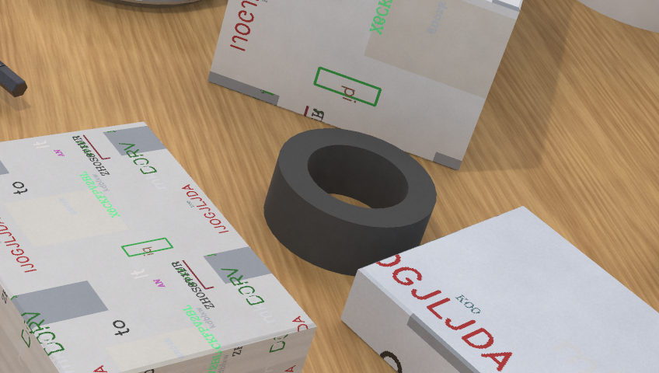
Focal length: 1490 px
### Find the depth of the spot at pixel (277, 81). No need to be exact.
Somewhere near 50 centimeters.

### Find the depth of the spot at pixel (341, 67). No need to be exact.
Somewhere near 49 centimeters.

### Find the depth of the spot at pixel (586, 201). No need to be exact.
Somewhere near 51 centimeters.

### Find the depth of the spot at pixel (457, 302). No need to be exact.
Somewhere near 41 centimeters.

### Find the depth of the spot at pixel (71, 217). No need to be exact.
Somewhere near 38 centimeters.

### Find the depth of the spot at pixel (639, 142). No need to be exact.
Somewhere near 56 centimeters.

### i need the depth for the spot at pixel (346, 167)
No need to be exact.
I'd estimate 47 centimeters.

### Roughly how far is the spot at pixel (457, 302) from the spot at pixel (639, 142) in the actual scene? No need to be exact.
Approximately 17 centimeters.

